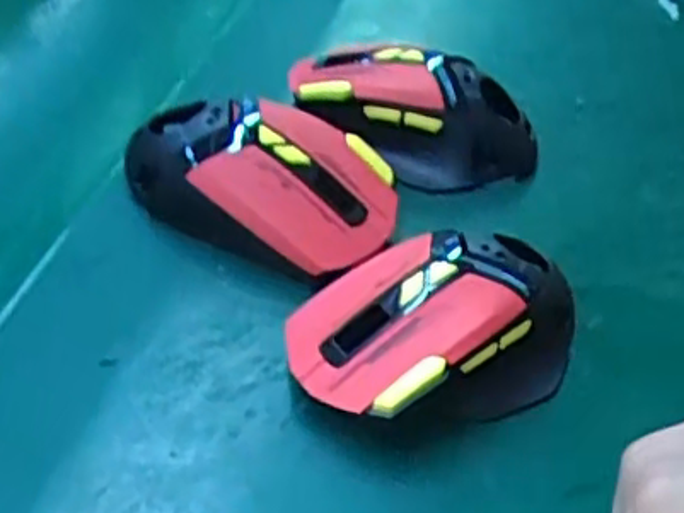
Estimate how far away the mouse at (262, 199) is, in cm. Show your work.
Edges: (132, 134), (393, 233)
Actual size ≈ 11.7 cm
Size in pixels = √((393 - 132)² + (233 - 134)²) = 279 px
Focal length ≈ 950 px
Distance from the camera = focal length · actual size / size in pixels = 950 · 11.7 / 279 = 39.8 cm
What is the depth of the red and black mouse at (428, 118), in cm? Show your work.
Edges: (343, 50), (522, 181)
Actual size ≈ 10.6 cm
Size in pixels = √((522 - 343)² + (181 - 50)²) = 222 px
Distance from the camera = focal length · actual size / size in pixels = 950 · 10.6 / 222 = 45.4 cm
